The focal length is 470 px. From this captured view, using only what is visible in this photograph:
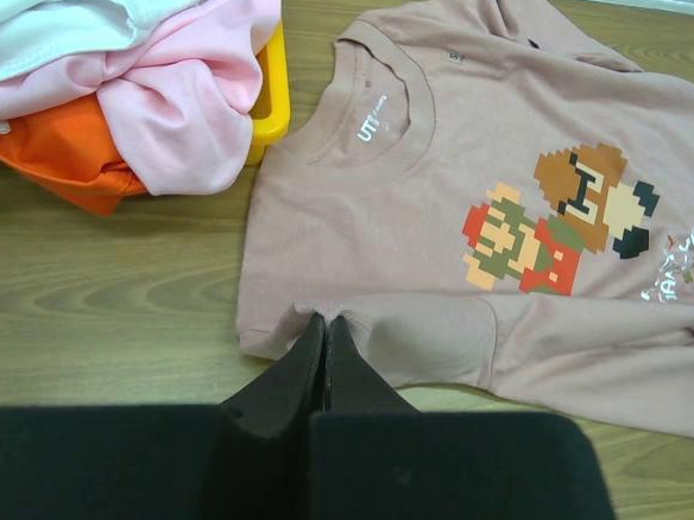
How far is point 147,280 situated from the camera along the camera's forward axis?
0.971 ft

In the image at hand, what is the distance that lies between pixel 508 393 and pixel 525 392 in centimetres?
1.4

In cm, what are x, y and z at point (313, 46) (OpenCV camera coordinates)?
(-2.8, -17.8, 39.1)

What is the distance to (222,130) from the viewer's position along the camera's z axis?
254 mm

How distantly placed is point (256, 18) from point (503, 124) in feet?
0.747

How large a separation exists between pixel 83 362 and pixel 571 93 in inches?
17.54

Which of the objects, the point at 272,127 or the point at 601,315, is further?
the point at 601,315

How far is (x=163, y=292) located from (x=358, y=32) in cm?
26.8

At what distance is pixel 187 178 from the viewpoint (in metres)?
0.251

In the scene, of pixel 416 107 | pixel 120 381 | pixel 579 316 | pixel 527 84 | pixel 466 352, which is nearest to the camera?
pixel 120 381

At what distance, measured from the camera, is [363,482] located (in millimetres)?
30

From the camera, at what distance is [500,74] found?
41.8cm

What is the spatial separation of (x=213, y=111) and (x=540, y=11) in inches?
14.49

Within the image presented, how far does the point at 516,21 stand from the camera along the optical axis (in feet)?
1.435

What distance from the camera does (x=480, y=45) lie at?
416mm

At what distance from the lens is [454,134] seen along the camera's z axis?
388 millimetres

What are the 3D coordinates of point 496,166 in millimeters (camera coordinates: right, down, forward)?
(124, -77, 387)

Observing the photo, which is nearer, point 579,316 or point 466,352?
point 466,352

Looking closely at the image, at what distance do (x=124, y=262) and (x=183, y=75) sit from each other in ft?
0.413

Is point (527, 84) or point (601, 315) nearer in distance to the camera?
point (601, 315)

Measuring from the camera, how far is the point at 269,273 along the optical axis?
1.027 feet

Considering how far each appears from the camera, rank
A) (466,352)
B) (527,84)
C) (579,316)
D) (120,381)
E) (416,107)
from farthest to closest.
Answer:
(527,84), (416,107), (579,316), (466,352), (120,381)

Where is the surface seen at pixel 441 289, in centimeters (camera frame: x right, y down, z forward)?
(6.8, 2.1, 33.7)
